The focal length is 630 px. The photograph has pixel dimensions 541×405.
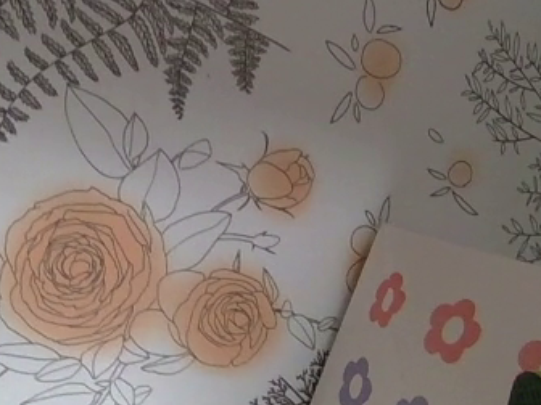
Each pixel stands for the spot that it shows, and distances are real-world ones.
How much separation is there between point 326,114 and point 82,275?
0.078 m

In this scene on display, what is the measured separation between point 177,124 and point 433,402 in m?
0.086

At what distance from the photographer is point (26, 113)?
5.56 inches

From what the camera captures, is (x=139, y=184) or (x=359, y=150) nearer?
(x=139, y=184)

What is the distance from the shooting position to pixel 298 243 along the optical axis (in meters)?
0.175

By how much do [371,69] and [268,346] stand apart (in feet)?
0.267

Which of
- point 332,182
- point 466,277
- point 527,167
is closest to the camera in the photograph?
point 466,277

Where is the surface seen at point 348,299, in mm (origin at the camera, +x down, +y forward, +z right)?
(27, 183, 21)

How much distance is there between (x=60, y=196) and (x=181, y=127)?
0.035 meters

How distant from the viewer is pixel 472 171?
0.196 meters

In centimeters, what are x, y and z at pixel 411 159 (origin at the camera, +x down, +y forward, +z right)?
(-1.2, 18.7, 4.0)

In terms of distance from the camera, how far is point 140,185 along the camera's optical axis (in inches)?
6.09

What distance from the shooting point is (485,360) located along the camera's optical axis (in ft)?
0.431

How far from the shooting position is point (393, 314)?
16.1 cm

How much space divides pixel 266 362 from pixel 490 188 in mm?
86

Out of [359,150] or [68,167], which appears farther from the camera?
[359,150]

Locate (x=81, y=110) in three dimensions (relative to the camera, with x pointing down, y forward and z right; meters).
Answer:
(-0.022, 0.146, -0.046)

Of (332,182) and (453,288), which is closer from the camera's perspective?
(453,288)

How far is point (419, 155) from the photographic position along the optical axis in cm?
18.8

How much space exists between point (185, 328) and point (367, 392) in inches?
1.88

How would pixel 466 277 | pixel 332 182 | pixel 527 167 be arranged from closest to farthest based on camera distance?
1. pixel 466 277
2. pixel 332 182
3. pixel 527 167

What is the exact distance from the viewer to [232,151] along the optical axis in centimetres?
16.4

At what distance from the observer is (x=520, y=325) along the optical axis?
12.7 centimetres
